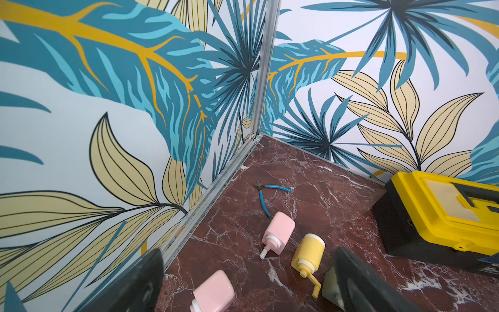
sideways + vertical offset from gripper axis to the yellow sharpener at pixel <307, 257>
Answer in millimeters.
Right 126 mm; down 267 mm
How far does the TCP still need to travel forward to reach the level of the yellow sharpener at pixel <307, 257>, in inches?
Around 7.1 in
